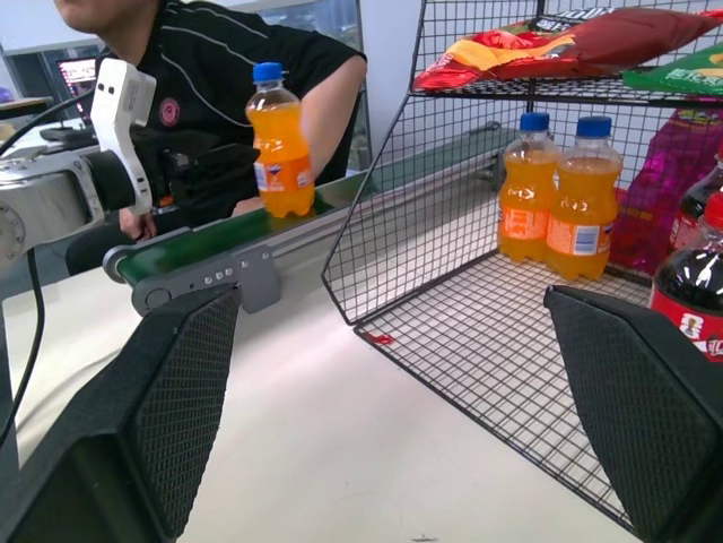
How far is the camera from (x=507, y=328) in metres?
0.403

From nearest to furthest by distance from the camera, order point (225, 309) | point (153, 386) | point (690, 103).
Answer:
point (153, 386)
point (225, 309)
point (690, 103)

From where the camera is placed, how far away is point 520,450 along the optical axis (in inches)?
11.60

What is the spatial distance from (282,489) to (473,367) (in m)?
0.175

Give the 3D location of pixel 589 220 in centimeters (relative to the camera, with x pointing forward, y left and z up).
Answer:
(41.8, -21.8, 4.7)

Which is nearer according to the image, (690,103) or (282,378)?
(690,103)

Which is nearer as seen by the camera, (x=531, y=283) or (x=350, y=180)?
(x=531, y=283)

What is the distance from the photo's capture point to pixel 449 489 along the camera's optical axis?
27.6 centimetres

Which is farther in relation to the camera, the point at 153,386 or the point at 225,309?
the point at 225,309

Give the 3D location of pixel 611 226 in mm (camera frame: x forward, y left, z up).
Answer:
(424, -243, 41)

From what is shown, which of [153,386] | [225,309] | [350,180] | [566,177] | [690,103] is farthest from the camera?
[350,180]

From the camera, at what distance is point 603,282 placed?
1.478 feet

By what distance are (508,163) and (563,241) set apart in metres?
0.099

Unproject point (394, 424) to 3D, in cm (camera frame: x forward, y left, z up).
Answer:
(32.4, -2.8, -11.2)

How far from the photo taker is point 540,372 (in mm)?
354

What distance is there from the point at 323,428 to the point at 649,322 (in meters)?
0.284

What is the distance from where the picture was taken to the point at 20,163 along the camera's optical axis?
0.327m

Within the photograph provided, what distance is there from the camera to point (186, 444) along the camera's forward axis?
2.80 inches

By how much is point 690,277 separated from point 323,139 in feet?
2.117

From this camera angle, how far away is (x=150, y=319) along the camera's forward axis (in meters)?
0.076

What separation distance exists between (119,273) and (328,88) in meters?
0.498

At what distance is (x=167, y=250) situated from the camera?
45.1cm

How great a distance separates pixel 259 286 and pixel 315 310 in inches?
2.49
